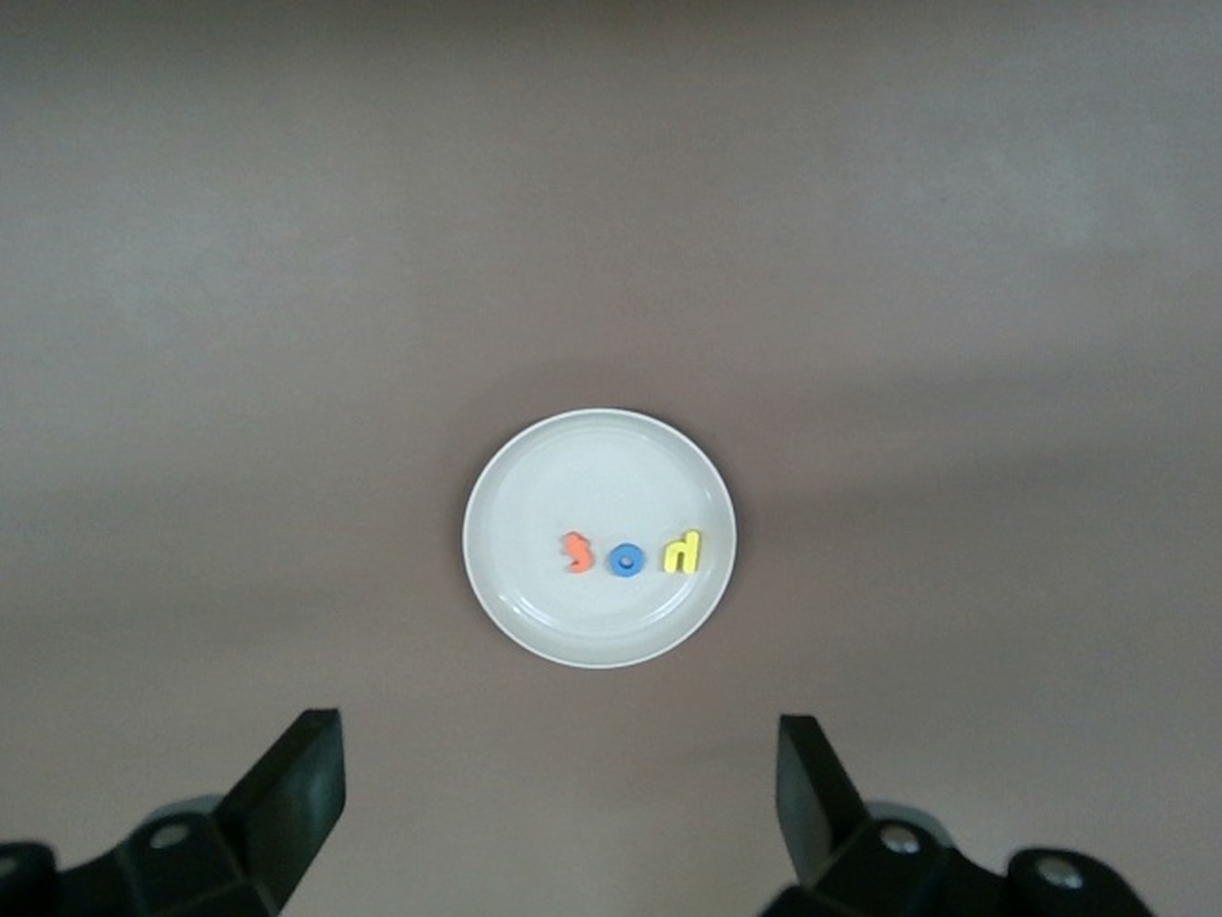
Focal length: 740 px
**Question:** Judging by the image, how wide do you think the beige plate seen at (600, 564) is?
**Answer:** 19.9 cm.

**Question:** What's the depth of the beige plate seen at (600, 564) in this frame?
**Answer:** 56.2 cm.

